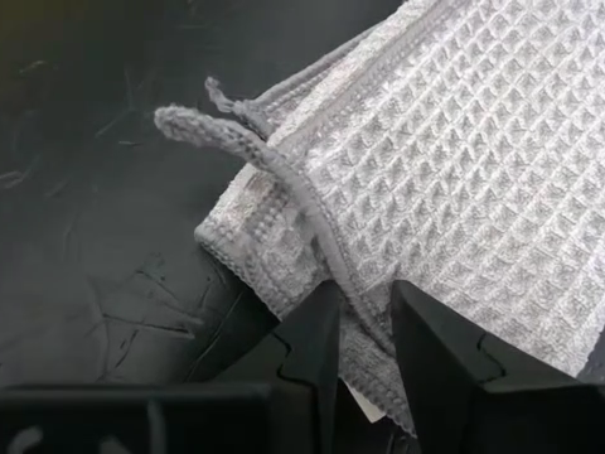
(1) Report the point-to-point distance between the spot at (x=383, y=233) and the spot at (x=566, y=215).
[A] 2.9cm [B] 1.9cm [C] 6.6cm [D] 4.4cm
Solution: [C]
(2) For this image, is the spot at (x=566, y=215) less than 30cm away from the camera?
[A] No [B] Yes
Solution: [B]
(3) How far are the spot at (x=347, y=109) and the spot at (x=412, y=117) from each other?
[A] 1.1cm [B] 0.5cm [C] 2.2cm
Solution: [C]
(4) how far away is the spot at (x=345, y=368) from the camera in this shot
[A] 10.9cm [B] 22.3cm [C] 45.4cm
Solution: [A]
(5) Quick one: depth of the spot at (x=227, y=193)?
[A] 7.0cm [B] 11.4cm [C] 4.3cm
Solution: [B]
